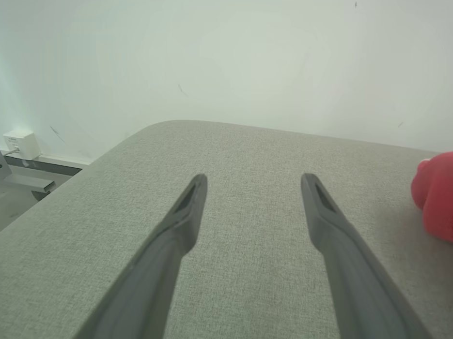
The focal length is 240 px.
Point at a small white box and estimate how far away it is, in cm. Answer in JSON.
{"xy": [19, 139], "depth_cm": 73.2}
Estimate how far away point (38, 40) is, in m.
0.603
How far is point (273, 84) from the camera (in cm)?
58.0
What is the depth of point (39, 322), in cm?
16.7
